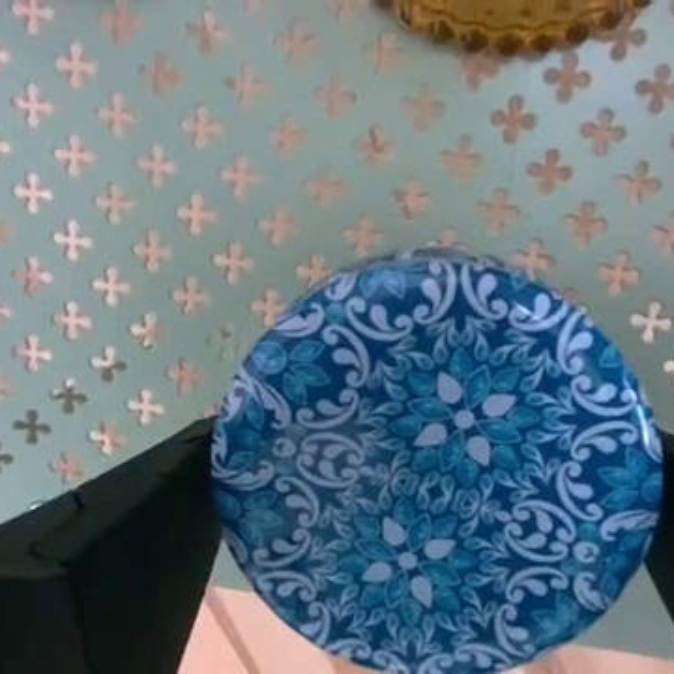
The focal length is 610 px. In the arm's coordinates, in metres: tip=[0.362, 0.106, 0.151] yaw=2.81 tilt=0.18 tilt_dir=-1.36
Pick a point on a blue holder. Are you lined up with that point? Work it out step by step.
Blue holder: at (439, 455)
Where the gripper would land: (427, 443)
Gap right in the image ≈ 0.002 m
Gap up in the image ≈ 0.004 m
Image right, in the arm's axes = (cos(yaw), sin(yaw)) = (cos(2.81), sin(2.81)) = (-0.946, 0.326)
Image up, in the arm's axes = (-sin(yaw), cos(yaw)) = (-0.326, -0.946)
Move = gap right × image right + gap up × image up = 0.002 × (-0.946, 0.326) + 0.004 × (-0.326, -0.946) = (-0.003, -0.003) m
Target = tip + move = (0.362, 0.106) + (-0.003, -0.003) = (0.359, 0.103) m
Length of the move = √((-0.003)² + (-0.003)²) = 0.004 m
Lined up (within 0.02 m)? 0.004 < 0.02, so yes
